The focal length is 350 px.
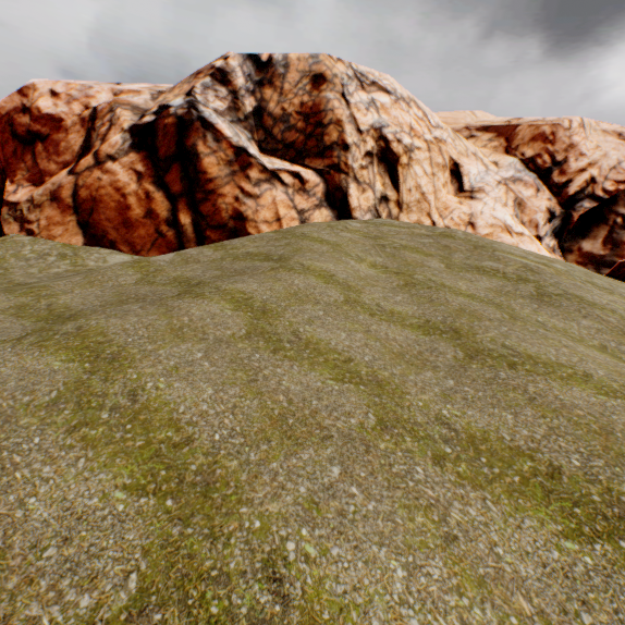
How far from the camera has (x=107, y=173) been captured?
19.9m

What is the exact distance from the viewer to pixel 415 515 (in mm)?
3412

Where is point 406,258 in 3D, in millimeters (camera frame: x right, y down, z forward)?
(3640, -2119, 13545)

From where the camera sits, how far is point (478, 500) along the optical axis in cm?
377

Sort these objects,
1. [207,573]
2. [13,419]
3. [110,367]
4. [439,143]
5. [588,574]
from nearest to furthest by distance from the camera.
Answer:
[207,573], [588,574], [13,419], [110,367], [439,143]

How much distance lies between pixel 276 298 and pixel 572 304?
29.0 feet

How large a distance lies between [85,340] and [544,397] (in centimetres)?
764

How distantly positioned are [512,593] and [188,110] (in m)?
22.7

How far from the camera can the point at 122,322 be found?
270 inches

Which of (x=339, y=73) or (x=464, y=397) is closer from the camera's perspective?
(x=464, y=397)

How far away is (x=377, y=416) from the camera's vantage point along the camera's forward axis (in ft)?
15.6

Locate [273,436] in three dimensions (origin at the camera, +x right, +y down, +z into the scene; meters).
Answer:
(-0.47, 1.48, 4.25)

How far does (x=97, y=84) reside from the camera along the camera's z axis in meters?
23.0

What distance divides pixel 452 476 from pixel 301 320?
169 inches

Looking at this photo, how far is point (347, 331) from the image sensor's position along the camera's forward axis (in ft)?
24.0

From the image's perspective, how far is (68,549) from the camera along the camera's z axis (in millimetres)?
2792

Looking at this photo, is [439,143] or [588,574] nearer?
[588,574]

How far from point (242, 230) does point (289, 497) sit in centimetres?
1753

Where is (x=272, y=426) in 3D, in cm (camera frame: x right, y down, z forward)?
(-50, 141, 441)

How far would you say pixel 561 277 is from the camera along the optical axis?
514 inches

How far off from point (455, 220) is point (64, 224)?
2626cm

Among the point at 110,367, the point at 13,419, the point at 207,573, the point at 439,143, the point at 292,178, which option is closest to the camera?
the point at 207,573

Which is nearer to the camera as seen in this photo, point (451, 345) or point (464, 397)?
point (464, 397)
